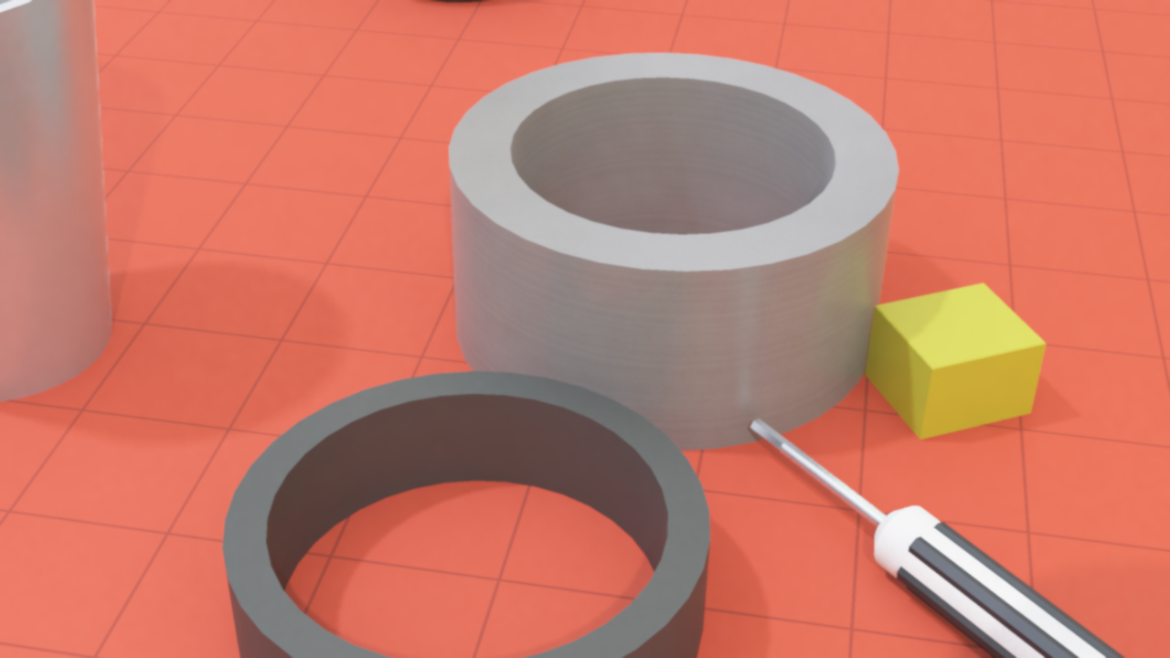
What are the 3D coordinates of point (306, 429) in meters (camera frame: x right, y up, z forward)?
(-0.056, -0.021, 0.321)

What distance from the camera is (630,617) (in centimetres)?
27.9

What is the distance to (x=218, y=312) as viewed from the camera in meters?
0.397

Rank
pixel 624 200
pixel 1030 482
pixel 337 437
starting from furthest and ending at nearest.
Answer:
pixel 624 200, pixel 1030 482, pixel 337 437

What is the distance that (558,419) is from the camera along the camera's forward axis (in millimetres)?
330

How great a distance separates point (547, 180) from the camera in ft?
1.317

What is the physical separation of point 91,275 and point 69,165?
0.106 ft

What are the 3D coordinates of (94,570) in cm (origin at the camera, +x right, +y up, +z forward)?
(-10.0, -4.9, 32.1)

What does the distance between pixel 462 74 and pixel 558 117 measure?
12.3cm

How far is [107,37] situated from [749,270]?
0.291m

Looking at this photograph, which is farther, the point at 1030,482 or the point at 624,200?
the point at 624,200

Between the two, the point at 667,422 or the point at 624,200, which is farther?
the point at 624,200

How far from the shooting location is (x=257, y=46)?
52.4 cm

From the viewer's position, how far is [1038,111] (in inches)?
19.42

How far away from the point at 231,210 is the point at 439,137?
0.070m

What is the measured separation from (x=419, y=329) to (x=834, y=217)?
0.109 metres

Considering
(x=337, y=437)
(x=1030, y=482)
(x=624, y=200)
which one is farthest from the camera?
(x=624, y=200)

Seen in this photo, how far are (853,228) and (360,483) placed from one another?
0.119 metres

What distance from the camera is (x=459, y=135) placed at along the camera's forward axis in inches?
14.72

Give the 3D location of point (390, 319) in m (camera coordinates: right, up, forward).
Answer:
(-0.049, 0.002, 0.395)

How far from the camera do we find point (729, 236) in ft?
1.111

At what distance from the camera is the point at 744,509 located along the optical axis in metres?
0.339
